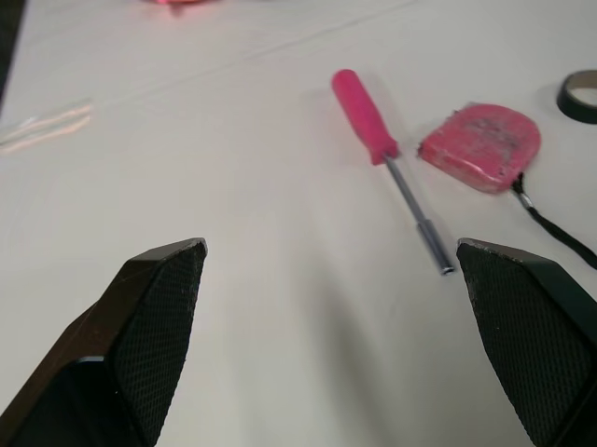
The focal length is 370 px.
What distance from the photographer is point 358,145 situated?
257 millimetres

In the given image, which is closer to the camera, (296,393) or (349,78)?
(296,393)

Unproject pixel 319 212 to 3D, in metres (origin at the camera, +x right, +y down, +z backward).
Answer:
(0.014, -0.005, -0.232)

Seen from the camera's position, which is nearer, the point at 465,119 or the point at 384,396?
the point at 384,396

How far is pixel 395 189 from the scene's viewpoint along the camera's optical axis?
0.232 metres

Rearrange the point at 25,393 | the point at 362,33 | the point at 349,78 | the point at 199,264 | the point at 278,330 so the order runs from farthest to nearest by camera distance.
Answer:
the point at 362,33 > the point at 349,78 > the point at 278,330 > the point at 199,264 > the point at 25,393

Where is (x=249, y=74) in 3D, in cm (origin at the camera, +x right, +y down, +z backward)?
(-4.5, -13.7, -34.1)

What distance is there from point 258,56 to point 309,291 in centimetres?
25.6

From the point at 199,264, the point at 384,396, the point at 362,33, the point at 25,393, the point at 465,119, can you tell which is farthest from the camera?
the point at 362,33

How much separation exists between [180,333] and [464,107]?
0.254 meters

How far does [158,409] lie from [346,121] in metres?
0.239

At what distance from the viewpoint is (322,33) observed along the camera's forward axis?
0.356 metres

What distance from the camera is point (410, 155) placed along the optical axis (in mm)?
244

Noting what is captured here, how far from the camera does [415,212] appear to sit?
218mm

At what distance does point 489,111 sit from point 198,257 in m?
0.219

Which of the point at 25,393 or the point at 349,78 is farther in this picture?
the point at 349,78

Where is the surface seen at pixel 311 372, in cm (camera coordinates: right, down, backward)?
(0.6, 7.5, -17.9)

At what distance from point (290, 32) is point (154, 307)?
1.208 feet

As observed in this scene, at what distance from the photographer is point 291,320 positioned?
0.196 metres

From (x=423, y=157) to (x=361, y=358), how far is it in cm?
13.5

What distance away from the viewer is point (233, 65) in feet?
1.165

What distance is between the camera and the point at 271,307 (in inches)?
7.93

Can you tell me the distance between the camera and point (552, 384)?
6.4 cm
